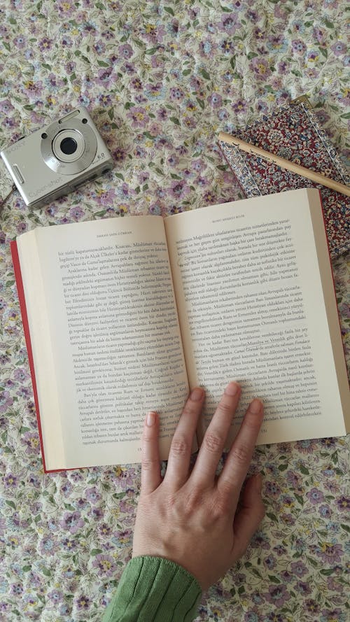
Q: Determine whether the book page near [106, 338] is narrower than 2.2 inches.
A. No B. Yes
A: A
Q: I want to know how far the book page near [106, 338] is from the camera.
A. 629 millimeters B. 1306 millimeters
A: A
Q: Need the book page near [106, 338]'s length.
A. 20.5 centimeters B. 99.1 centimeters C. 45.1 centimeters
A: A
